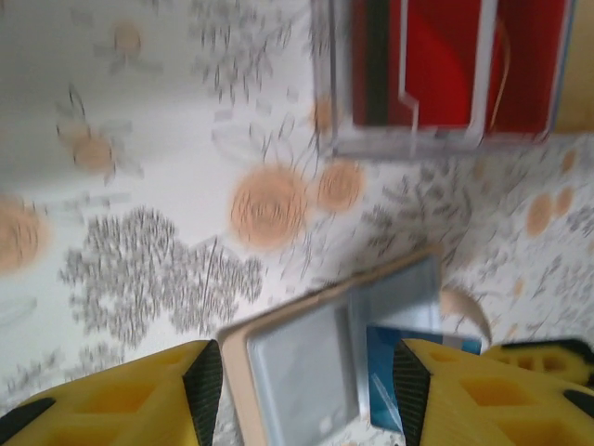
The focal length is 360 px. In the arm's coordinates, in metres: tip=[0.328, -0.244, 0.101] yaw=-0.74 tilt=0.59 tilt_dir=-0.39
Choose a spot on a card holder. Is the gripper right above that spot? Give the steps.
Card holder: pixel (297, 372)
Spot straight below the gripper: (205, 260)
Offset right in the image ≈ 0.047 m
Offset up in the image ≈ -0.080 m
Image right, in the arm's axes = (cos(yaw), sin(yaw)) = (cos(-0.74), sin(-0.74)) = (0.738, -0.674)
Image up, in the arm's axes = (-sin(yaw), cos(yaw)) = (0.674, 0.738)
Move = offset right × image right + offset up × image up = 0.047 × (0.738, -0.674) + (-0.080) × (0.674, 0.738) = (-0.019, -0.091) m
New position = tip + move = (0.328, -0.244) + (-0.019, -0.091) = (0.309, -0.335) m
Distance to move = √((-0.019)² + (-0.091)²) = 0.093 m
Lined up (within 0.02 m)? 0.093 ≥ 0.02, so no
